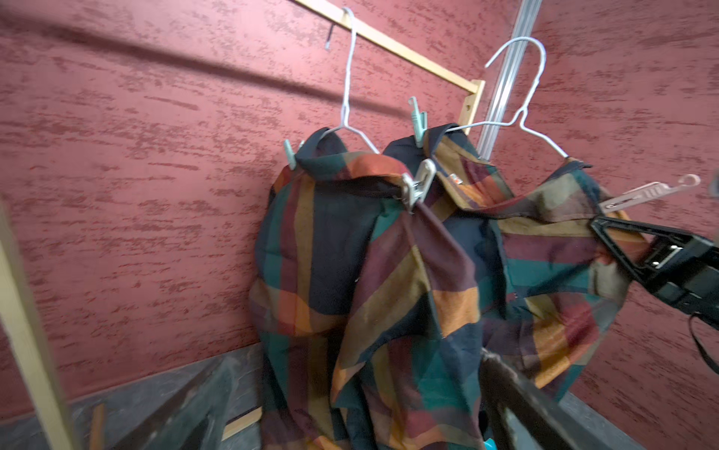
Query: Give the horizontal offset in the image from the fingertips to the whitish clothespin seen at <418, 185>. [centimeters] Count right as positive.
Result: 4.9
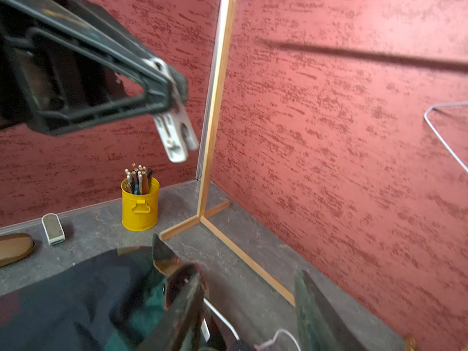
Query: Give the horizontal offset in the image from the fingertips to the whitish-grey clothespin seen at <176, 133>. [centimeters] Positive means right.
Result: -4.4
